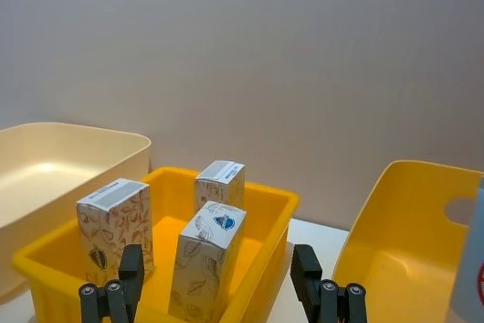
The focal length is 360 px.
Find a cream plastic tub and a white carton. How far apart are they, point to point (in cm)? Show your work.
Cream plastic tub: at (34, 168), depth ≈ 61.8 cm
White carton: at (115, 212), depth ≈ 29.1 cm
Gap in the image plane ≈ 22.1 cm
Depth gap = 61.8 - 29.1 = 32.7 cm
Total distance = sqrt(gap in the image plane^2 + depth gap^2) = sqrt(22.1^2 + 32.7^2) = 39.5 cm
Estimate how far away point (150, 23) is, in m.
0.49
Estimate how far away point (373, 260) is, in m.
0.40
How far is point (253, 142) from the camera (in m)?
0.49
